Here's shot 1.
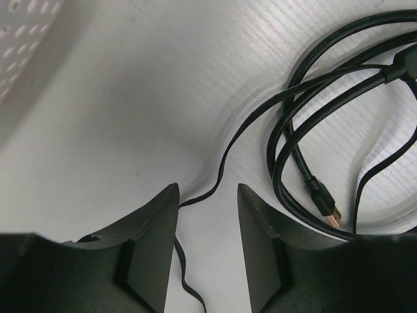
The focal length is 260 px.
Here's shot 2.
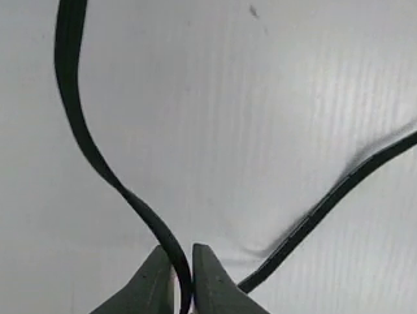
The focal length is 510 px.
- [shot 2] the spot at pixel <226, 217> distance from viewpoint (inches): 11.1
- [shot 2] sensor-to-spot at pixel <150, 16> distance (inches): 10.5
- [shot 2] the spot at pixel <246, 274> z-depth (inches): 11.3
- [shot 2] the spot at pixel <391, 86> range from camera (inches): 10.4
